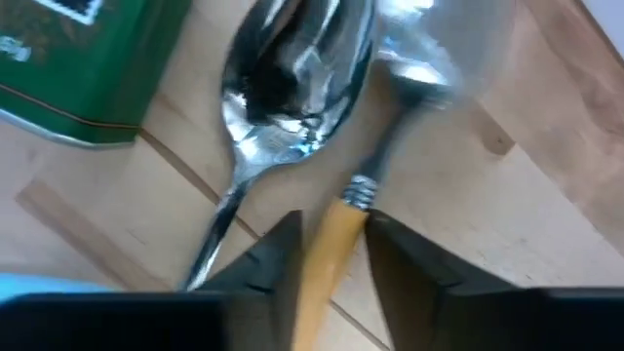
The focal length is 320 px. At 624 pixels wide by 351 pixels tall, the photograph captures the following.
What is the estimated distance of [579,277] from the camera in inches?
4.71

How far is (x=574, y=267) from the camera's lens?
119 millimetres

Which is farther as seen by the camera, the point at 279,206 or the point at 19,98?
the point at 279,206

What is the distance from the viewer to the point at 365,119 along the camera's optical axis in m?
0.10

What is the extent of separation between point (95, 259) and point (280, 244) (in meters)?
0.07

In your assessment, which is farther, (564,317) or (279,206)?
(279,206)

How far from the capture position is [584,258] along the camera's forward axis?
119 millimetres

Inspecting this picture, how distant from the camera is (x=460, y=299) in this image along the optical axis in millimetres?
57

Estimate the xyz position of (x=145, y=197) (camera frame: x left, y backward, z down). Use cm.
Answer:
(5.3, -10.2, 0.7)

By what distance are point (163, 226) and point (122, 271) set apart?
0.02 m

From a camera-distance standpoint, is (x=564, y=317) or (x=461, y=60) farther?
(x=461, y=60)

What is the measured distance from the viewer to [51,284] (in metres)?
0.10

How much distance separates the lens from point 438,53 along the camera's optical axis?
0.09 meters

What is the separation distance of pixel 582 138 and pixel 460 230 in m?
0.06

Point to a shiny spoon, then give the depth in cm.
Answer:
(293, 89), 8.9 cm

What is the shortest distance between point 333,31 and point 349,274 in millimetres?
76

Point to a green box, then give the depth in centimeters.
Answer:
[83,72], 7.3 centimeters

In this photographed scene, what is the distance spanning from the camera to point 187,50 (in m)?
0.10

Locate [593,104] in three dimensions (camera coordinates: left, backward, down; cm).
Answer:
(-10.1, -11.3, -2.5)
